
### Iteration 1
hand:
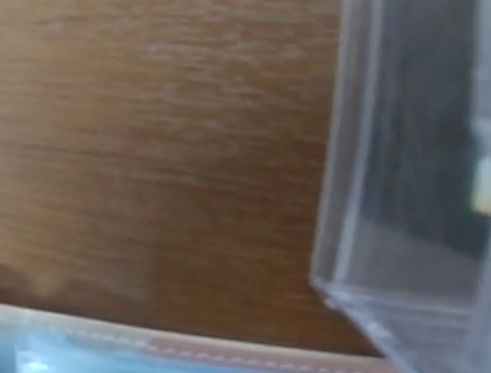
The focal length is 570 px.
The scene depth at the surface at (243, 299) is 0.099 m.

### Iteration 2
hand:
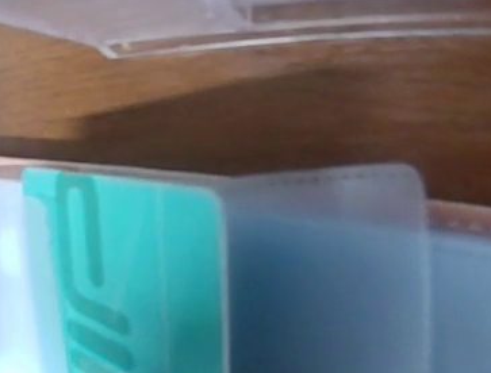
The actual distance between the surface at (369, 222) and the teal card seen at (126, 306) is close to 0.037 m.
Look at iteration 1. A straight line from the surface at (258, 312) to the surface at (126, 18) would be 0.058 m long.
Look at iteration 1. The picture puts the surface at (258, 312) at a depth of 0.099 m.
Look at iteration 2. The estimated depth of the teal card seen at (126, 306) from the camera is 0.079 m.
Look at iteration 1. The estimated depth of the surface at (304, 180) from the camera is 0.096 m.
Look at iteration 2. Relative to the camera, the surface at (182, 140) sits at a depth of 0.098 m.
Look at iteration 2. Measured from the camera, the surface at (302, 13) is 0.084 m away.
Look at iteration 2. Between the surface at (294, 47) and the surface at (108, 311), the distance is 0.048 m.
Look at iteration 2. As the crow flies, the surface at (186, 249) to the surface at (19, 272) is 0.067 m.
